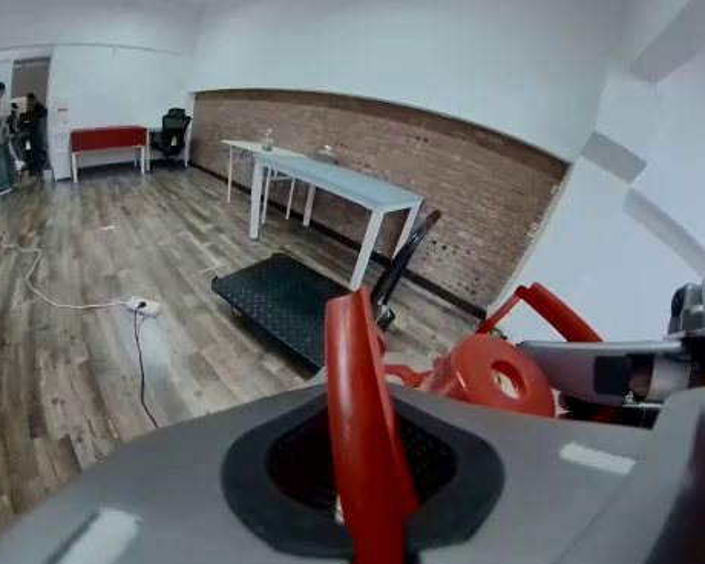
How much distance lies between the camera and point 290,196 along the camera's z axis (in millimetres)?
2355

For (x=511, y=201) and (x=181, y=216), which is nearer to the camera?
(x=511, y=201)

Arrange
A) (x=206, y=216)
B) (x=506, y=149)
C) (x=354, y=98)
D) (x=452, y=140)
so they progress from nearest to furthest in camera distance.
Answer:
1. (x=506, y=149)
2. (x=452, y=140)
3. (x=354, y=98)
4. (x=206, y=216)

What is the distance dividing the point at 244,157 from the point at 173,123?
60.92 inches

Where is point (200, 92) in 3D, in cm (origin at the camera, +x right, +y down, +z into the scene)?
(-270.6, -330.0, 287.8)

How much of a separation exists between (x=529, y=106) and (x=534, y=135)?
0.659 feet

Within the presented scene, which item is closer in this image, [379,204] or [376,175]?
[379,204]

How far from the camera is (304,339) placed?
101.9 cm

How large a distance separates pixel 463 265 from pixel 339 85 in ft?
6.255

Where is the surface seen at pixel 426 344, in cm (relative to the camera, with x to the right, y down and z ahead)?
(48.1, 40.7, 144.6)

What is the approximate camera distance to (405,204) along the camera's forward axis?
55.90 inches

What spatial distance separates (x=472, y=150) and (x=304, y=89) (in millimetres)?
1691

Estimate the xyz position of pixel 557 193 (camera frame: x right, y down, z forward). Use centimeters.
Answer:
(141.1, -58.8, 121.4)

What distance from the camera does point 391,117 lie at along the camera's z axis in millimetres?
1648

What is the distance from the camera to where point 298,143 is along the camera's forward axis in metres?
2.215

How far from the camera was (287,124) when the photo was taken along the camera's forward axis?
2.201 meters

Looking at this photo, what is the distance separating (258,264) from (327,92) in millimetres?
1708

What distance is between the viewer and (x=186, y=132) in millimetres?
3112

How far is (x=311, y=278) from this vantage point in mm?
1418

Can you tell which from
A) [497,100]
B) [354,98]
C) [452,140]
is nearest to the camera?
[497,100]

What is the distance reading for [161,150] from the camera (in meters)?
2.790

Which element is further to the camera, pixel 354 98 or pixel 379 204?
pixel 354 98

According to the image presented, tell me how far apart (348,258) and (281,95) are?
6.720ft
